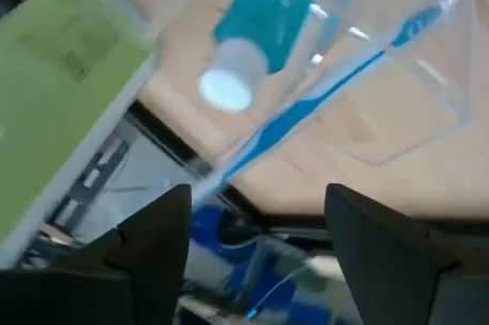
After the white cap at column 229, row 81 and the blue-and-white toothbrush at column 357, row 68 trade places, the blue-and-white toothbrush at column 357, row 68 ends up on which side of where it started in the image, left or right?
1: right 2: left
2
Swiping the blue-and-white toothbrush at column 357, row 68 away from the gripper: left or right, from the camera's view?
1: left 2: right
2
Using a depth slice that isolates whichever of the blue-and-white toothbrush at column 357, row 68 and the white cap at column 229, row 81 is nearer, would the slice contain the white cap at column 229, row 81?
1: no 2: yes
2
